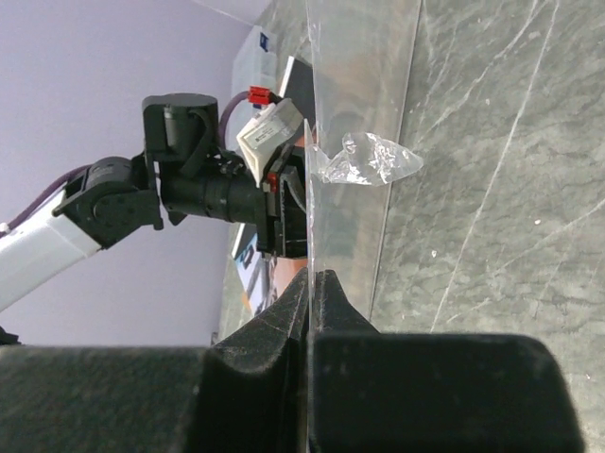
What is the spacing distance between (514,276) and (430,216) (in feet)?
0.323

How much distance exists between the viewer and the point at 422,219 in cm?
36.6

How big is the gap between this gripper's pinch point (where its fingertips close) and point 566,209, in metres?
0.192

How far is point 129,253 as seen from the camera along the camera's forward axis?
0.836 meters

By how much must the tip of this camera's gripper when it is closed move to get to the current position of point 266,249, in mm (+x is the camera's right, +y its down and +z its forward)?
(-42, 5, 269)

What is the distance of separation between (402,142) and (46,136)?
2.247 ft

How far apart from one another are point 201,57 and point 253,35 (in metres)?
0.191

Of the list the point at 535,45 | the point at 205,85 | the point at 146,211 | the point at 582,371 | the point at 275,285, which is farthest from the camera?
the point at 205,85

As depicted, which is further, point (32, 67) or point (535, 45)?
point (32, 67)

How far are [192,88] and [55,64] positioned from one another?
0.246 meters

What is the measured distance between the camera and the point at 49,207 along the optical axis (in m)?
0.399

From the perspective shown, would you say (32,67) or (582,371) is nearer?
(582,371)

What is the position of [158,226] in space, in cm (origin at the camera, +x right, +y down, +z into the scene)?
(-14.1, 0.0, 41.4)

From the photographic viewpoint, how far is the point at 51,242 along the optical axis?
0.394 metres

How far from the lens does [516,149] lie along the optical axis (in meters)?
0.285

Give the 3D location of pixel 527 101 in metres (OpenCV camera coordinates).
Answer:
(0.162, -0.090, 0.280)

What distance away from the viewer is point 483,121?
315mm

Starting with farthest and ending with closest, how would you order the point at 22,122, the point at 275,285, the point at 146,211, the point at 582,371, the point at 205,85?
the point at 205,85 → the point at 22,122 → the point at 275,285 → the point at 146,211 → the point at 582,371

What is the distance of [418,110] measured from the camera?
38.6 centimetres

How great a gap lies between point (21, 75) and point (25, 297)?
39.6 cm

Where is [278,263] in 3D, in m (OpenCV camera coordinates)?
(-0.036, 0.058, 0.643)

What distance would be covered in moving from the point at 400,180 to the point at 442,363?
38.4 centimetres

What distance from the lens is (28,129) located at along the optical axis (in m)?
0.769

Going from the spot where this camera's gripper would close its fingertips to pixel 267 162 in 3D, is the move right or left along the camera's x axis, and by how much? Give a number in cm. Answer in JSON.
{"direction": "left", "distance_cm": 3.7}

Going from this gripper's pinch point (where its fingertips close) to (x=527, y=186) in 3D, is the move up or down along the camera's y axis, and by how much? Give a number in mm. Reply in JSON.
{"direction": "up", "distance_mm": 46}

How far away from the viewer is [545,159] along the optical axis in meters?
0.263

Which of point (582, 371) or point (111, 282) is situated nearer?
point (582, 371)
